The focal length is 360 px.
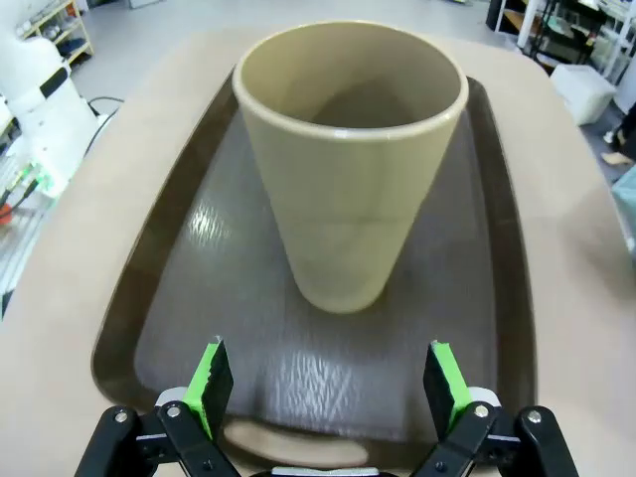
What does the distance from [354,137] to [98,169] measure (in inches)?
13.47

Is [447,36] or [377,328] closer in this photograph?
[377,328]

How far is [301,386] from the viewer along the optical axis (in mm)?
210

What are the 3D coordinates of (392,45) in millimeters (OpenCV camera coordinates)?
(32, -93, 147)

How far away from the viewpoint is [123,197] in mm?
303

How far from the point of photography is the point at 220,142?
12.77 inches

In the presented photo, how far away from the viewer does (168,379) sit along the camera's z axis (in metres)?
0.213

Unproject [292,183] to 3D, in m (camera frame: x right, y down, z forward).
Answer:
(-0.011, -0.023, 0.126)

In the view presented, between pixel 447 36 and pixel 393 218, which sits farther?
pixel 447 36

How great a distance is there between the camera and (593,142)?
1652 millimetres

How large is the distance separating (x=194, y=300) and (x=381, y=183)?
17.8 cm

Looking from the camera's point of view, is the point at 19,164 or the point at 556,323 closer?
the point at 556,323

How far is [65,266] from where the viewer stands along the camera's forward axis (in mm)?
265

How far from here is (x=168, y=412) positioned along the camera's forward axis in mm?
90

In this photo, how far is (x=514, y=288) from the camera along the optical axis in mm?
227

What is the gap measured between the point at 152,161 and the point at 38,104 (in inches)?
10.87

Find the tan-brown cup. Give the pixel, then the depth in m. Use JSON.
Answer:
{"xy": [349, 159], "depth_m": 0.104}

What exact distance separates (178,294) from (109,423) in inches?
6.73
